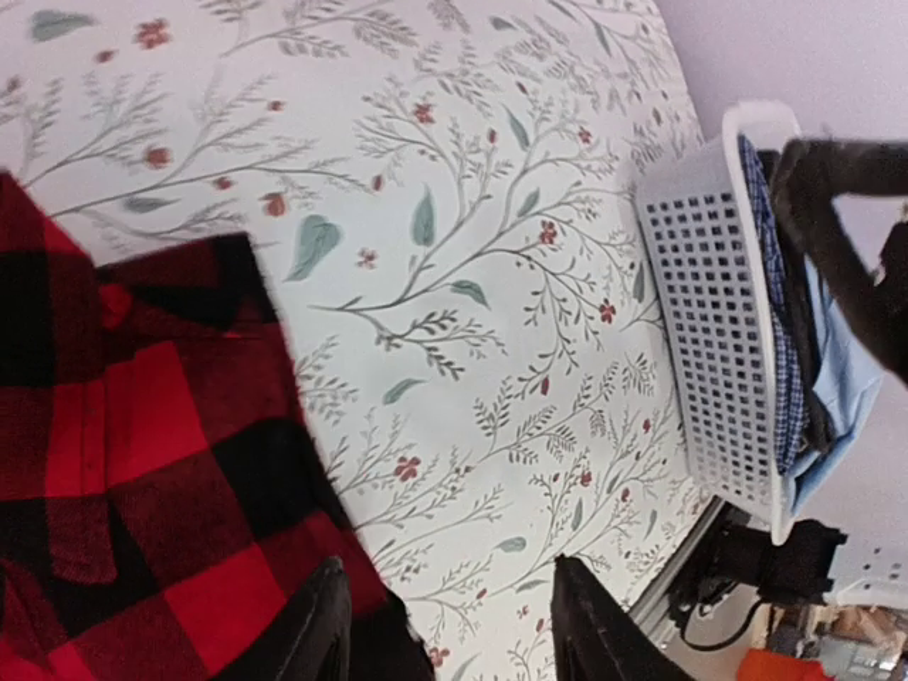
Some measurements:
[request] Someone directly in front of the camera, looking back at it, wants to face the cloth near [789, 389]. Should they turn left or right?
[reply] Left.
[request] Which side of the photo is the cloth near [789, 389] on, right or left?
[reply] Right.
